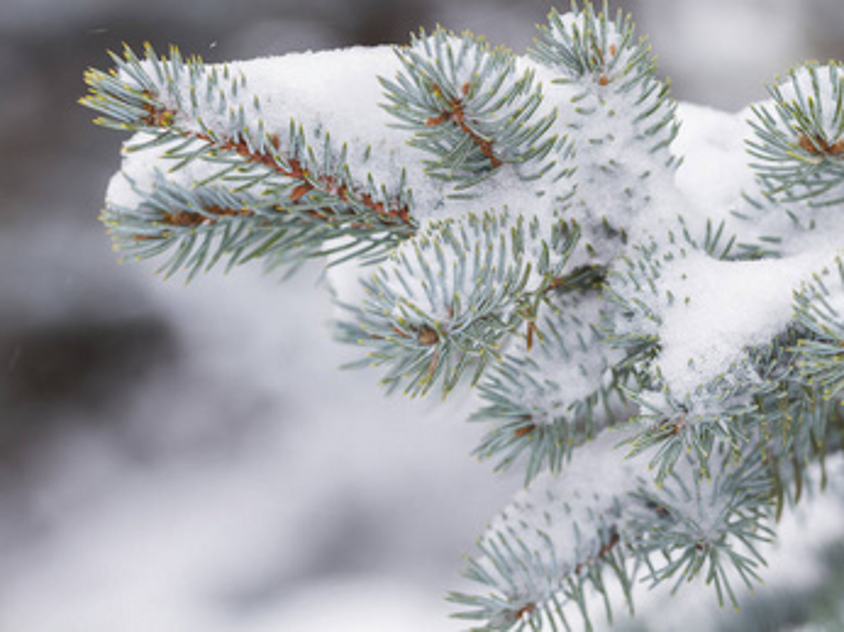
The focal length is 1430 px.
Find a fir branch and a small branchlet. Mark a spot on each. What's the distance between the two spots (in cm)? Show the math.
Fir branch: pixel (235, 137), depth ≈ 42.4 cm
Small branchlet: pixel (457, 298), depth ≈ 38.6 cm
Gap across the image ≈ 8.2 cm
Depth gap = 42.4 − 38.6 = 3.8 cm
Straight-line distance = √(gap across the image² + depth gap²) = √(8.2² + 3.8²) = 9.0 cm
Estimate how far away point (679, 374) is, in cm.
40.7
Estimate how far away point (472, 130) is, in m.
0.423
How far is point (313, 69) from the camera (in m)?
0.448
